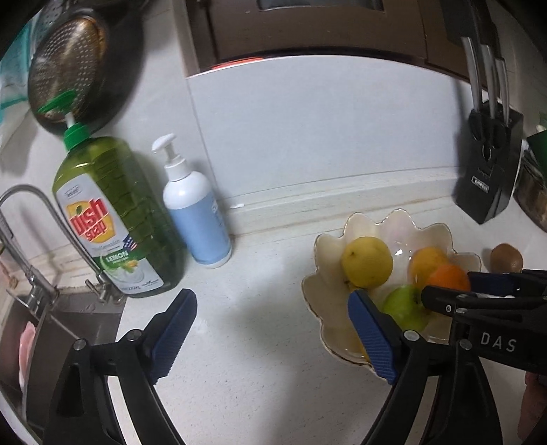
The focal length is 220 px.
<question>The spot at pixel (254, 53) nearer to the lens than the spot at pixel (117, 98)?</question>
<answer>no</answer>
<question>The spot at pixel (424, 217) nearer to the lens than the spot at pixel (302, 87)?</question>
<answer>no</answer>
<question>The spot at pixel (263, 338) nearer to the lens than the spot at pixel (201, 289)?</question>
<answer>yes</answer>
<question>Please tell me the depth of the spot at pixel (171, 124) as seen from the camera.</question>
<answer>about 9.4 inches</answer>
